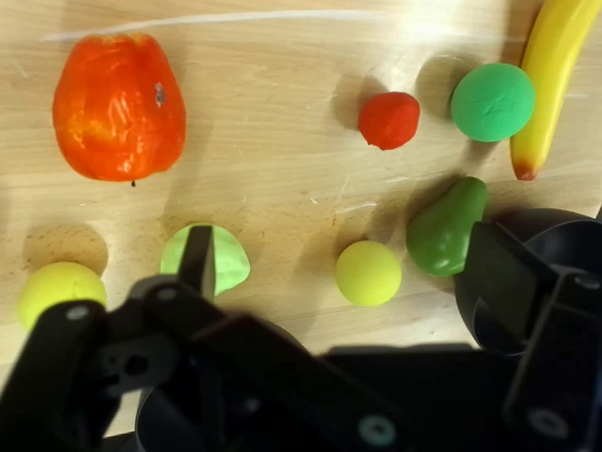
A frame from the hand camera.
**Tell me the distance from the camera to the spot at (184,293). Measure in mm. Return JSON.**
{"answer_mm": 109}

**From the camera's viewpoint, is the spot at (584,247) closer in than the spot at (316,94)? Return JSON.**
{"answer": false}

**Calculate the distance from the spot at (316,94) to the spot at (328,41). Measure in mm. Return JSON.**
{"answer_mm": 37}

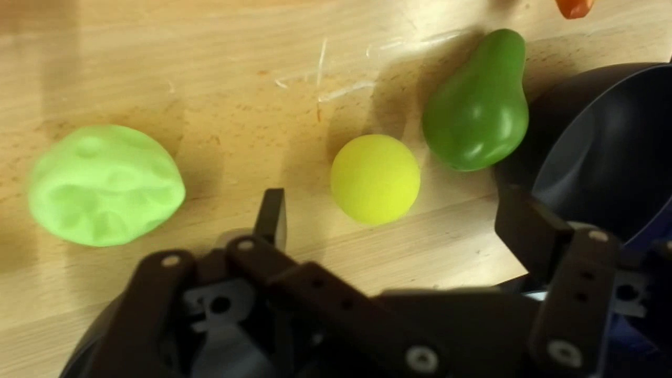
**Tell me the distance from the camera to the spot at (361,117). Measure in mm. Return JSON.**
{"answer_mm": 260}

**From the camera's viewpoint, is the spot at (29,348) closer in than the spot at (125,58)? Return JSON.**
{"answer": false}

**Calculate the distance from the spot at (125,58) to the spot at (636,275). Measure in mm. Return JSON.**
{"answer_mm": 237}

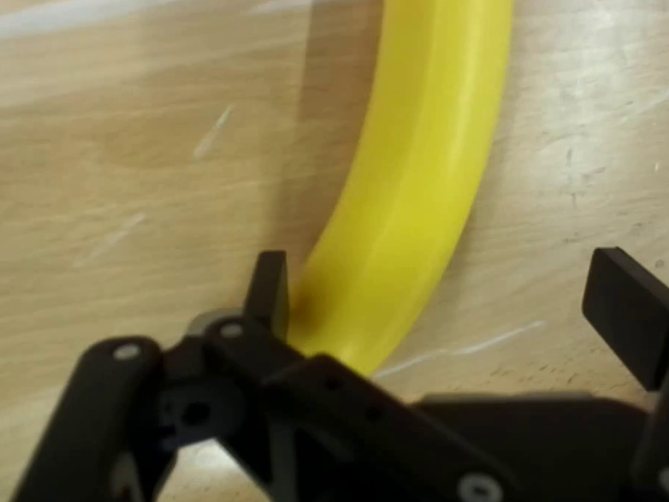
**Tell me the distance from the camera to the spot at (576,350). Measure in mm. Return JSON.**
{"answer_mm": 199}

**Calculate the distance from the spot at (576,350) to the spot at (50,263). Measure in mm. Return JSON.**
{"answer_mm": 181}

